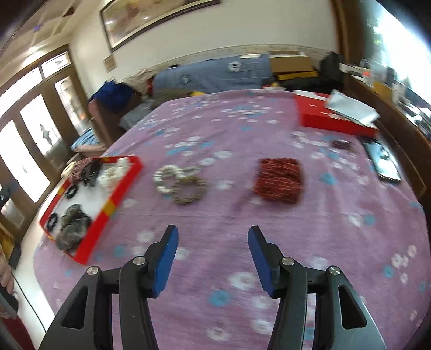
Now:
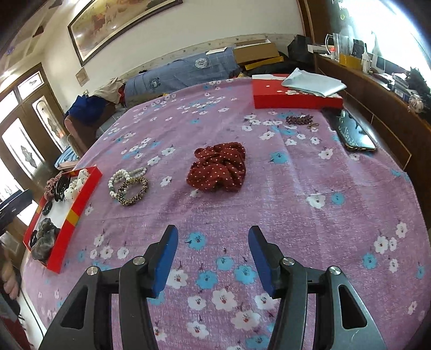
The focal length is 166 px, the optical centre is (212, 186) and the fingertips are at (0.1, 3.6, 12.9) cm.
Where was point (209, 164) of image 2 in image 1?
[275, 176]
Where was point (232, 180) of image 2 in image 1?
[295, 194]
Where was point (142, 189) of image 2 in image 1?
[199, 189]
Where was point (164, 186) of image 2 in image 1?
[225, 189]
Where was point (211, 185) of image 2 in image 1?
[277, 196]
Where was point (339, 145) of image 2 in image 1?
[373, 174]
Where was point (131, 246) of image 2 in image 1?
[190, 247]
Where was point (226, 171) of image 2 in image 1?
[290, 185]
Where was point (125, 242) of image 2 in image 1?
[182, 243]
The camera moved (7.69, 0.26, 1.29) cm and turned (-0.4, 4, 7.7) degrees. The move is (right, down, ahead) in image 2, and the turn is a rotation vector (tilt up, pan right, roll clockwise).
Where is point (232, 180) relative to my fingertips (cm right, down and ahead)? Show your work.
Match in image 1: (295, 194)
Lens distortion: too large to triangulate
Depth ≈ 20.3 cm
Right of the camera = (x − centre x) × depth / focal length = (232 − 212) × 20.3 / 166 = 2.4 cm
Down from the camera = (y − centre y) × depth / focal length = (180 − 186) × 20.3 / 166 = -0.7 cm
Offset = (right, down, depth) − fingertips = (2.4, -0.7, 20.3) − (0.1, 3.6, 12.9) = (2.3, -4.3, 7.4) cm
Would closing now pinch that exact spot? no
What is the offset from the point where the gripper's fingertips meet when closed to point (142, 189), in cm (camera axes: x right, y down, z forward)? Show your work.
Match in image 1: (199, 189)
Lens distortion: too large to triangulate
Depth ≈ 25.8 cm
Right of the camera ≈ -11.6 cm
Down from the camera ≈ 0.5 cm
Offset = (right, down, depth) − fingertips = (-11.6, 0.5, 25.8) − (0.1, 3.6, 12.9) = (-11.7, -3.1, 12.9) cm
Would closing now pinch that exact spot? no
